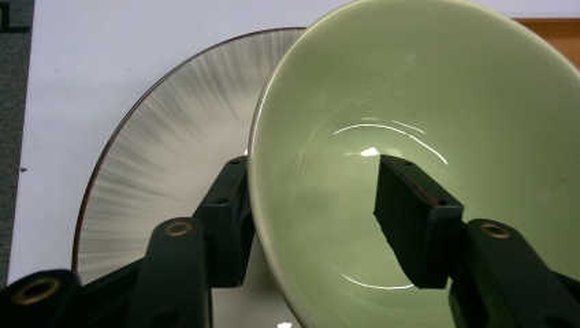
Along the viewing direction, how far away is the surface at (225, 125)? 0.138m
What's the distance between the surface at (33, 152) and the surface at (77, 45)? 0.056m
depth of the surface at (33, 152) 0.130m
